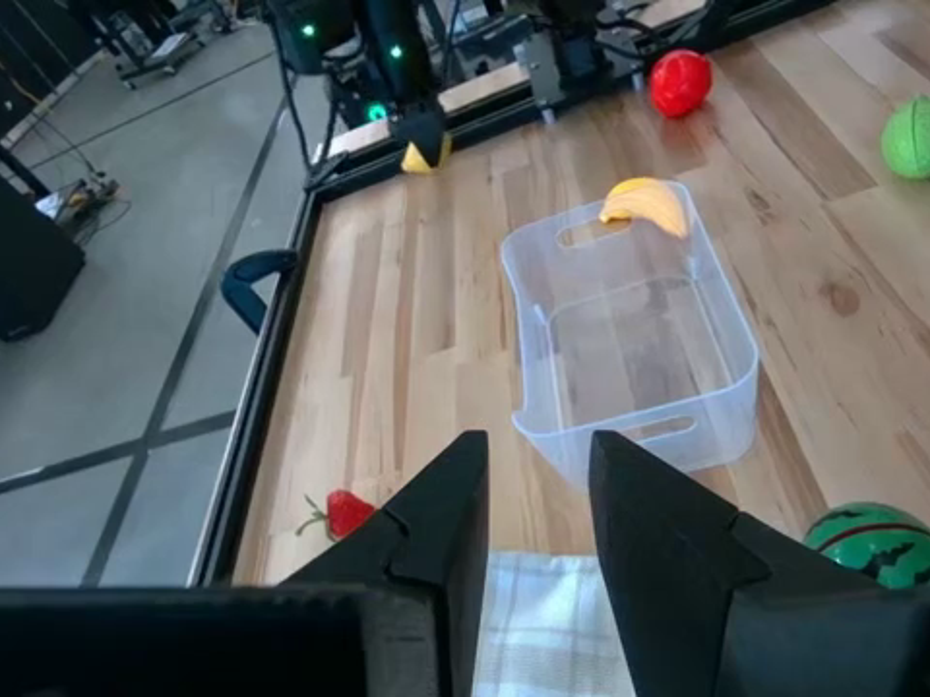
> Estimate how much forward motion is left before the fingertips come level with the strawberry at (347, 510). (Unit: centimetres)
Approx. 29.5cm
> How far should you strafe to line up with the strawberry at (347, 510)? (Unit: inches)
Left: 4.6in
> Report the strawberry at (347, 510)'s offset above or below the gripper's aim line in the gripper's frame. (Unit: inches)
Down: 8.2in
